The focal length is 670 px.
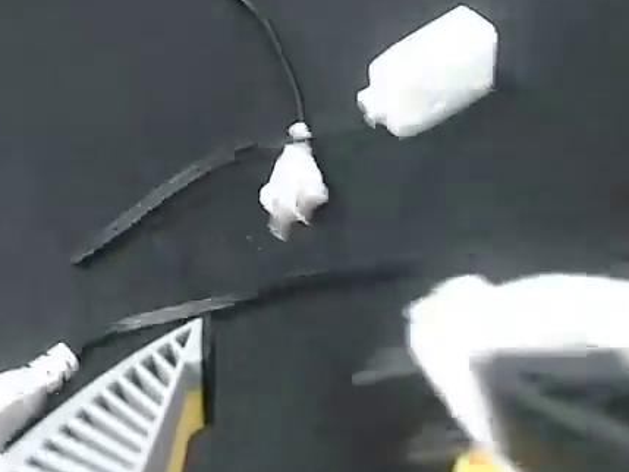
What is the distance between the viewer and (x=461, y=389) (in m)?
0.087

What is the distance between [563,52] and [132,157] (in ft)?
0.650

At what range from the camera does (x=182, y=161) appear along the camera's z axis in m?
0.286

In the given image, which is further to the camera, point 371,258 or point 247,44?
point 247,44

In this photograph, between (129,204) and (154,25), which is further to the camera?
(154,25)

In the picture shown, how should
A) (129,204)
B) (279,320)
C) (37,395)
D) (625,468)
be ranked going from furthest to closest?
(129,204), (279,320), (37,395), (625,468)

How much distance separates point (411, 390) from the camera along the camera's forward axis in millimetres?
222

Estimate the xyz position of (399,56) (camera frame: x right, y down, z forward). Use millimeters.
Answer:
(33, -71, 267)

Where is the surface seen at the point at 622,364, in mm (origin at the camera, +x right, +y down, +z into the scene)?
(36, 15, 83)

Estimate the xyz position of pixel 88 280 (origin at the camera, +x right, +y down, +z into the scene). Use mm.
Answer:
(-87, 17, 252)

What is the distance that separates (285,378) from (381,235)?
0.068 metres

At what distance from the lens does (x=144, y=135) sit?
0.974ft

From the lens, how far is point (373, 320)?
23.7 cm

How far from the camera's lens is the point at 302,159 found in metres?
0.270

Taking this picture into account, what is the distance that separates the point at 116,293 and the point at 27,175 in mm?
82

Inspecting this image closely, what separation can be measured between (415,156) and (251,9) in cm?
13.1

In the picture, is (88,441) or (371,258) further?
(371,258)

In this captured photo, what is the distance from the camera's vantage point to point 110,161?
28.8 cm

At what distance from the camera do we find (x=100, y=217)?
27.0cm

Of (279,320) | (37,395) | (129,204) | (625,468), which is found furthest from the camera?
(129,204)

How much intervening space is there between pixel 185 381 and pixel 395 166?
0.622ft

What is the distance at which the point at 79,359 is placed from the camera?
232 mm

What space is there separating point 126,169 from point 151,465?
216 millimetres
